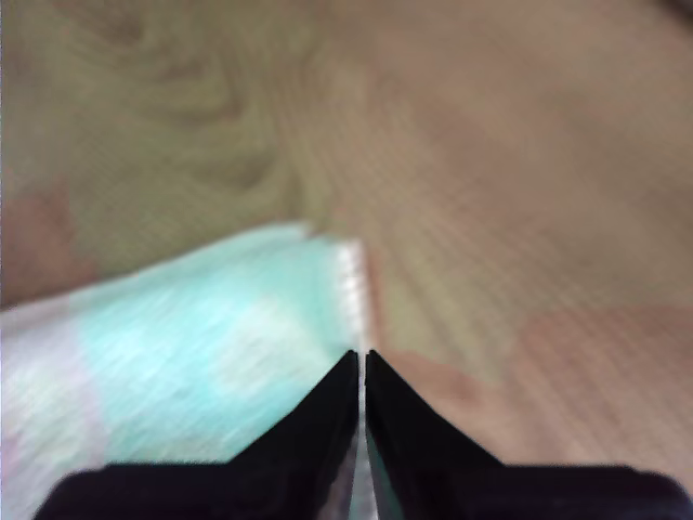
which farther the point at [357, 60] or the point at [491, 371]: The point at [357, 60]
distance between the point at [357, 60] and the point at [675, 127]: 10.6 centimeters
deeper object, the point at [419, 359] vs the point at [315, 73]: The point at [315, 73]
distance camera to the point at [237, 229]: 17.1 centimeters
